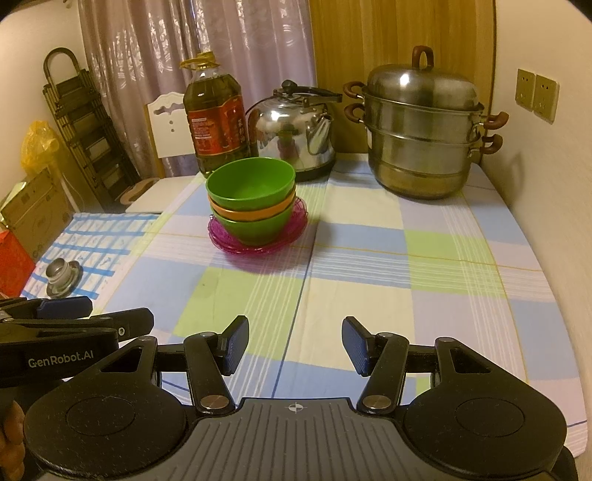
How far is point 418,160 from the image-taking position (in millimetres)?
505

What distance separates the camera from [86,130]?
158.1 centimetres

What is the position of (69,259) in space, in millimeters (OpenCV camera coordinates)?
(-1117, 23, 1027)

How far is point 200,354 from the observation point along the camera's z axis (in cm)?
8.0

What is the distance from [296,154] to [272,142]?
0.218 feet

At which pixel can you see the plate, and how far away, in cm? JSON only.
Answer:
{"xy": [292, 236], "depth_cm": 47.7}

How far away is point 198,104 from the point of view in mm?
586

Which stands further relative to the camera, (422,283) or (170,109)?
(170,109)

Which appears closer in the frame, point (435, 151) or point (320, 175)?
point (435, 151)

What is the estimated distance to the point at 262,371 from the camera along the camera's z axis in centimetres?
33.7

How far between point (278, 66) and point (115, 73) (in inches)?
52.02

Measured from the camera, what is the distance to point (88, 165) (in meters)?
1.66

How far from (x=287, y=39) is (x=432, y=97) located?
127.1cm

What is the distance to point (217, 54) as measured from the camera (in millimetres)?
1332

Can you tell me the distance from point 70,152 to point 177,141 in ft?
3.18

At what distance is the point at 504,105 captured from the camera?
492 mm

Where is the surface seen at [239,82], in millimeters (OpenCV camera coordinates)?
(-345, -1078, 1454)
